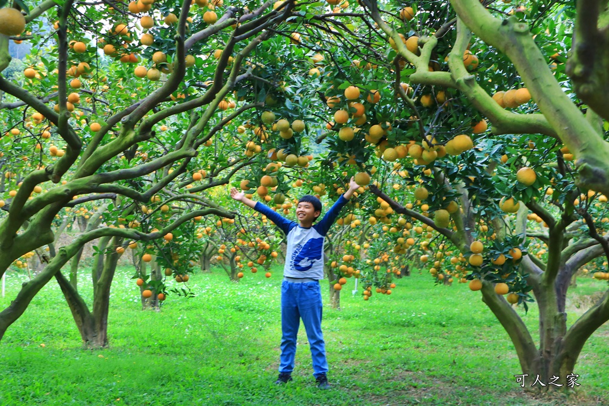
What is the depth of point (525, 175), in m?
2.854
